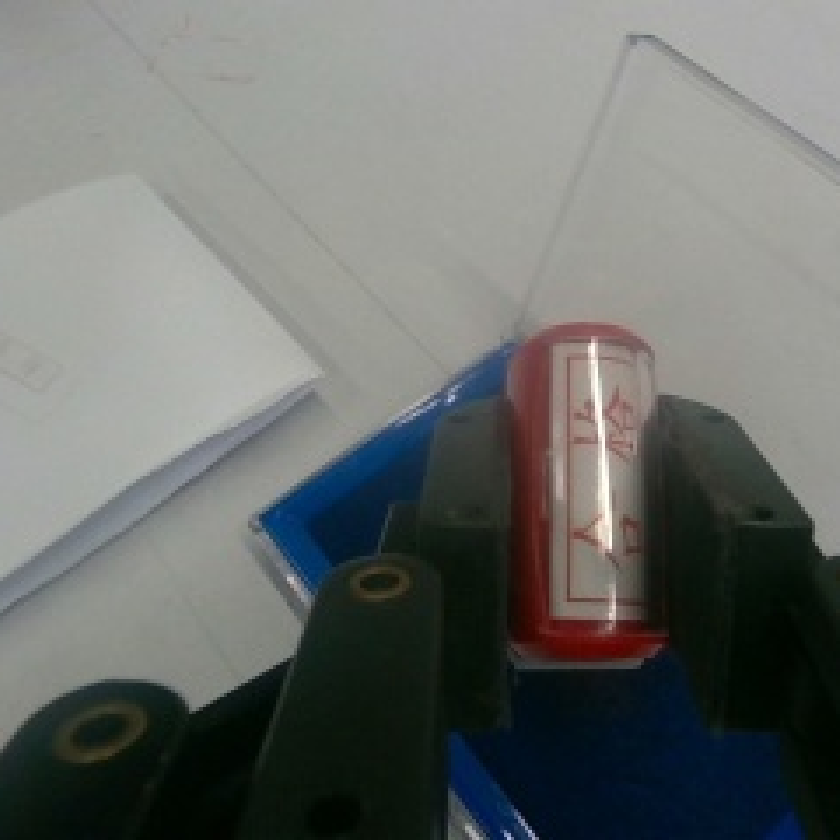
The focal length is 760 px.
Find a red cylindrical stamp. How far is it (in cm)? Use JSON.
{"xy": [582, 617], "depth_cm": 8.5}
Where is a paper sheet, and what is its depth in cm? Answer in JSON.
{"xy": [68, 362], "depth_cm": 20.5}
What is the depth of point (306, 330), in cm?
23.0
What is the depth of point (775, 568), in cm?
7.3
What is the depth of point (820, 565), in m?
0.072
